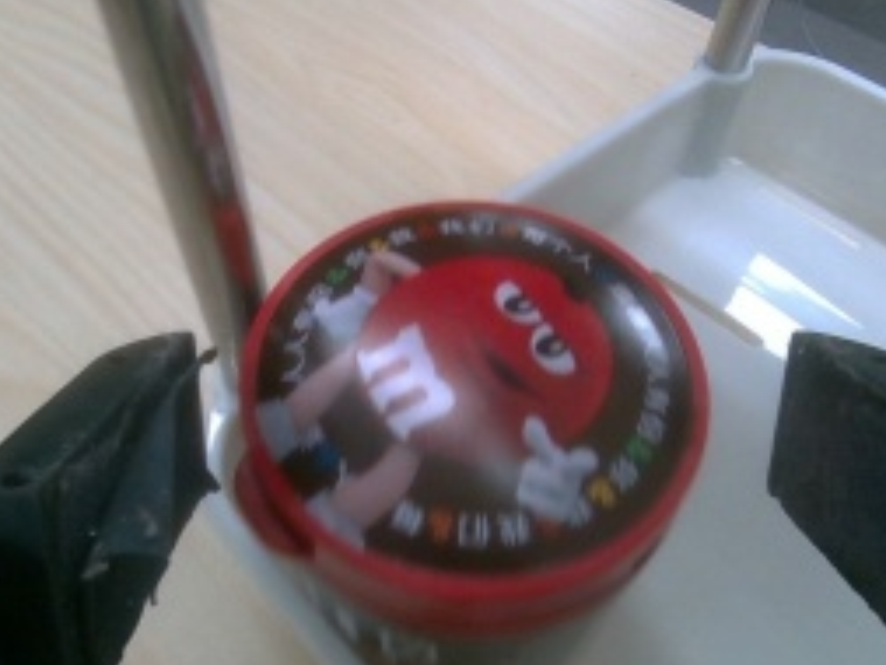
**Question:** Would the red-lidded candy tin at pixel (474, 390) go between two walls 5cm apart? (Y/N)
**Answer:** N.

